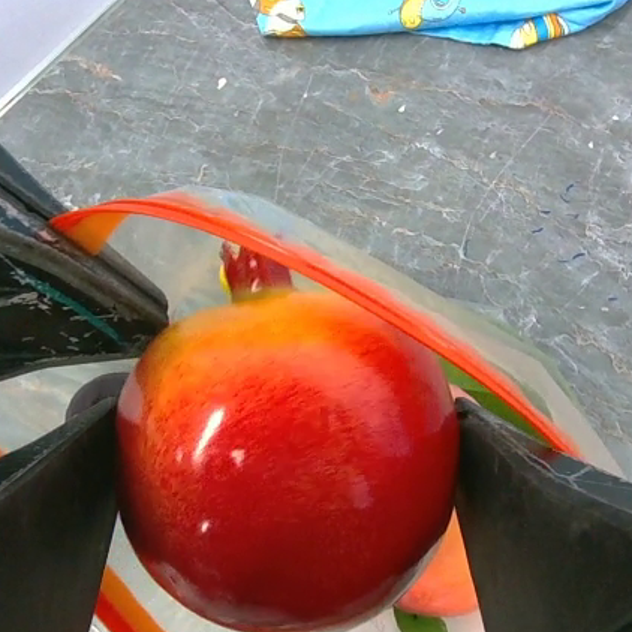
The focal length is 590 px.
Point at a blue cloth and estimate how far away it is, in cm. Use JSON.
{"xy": [517, 14], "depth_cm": 38.3}
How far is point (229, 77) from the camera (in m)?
0.448
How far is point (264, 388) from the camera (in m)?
0.106
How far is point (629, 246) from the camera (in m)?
0.332
